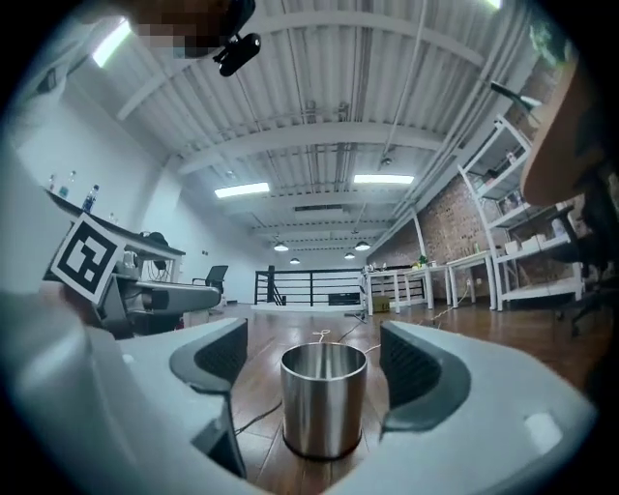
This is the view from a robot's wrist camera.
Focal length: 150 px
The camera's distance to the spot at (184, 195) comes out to 2.66m.
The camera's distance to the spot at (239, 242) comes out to 4.87m.
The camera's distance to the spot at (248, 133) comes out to 2.02m.
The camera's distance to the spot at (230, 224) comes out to 4.43m.
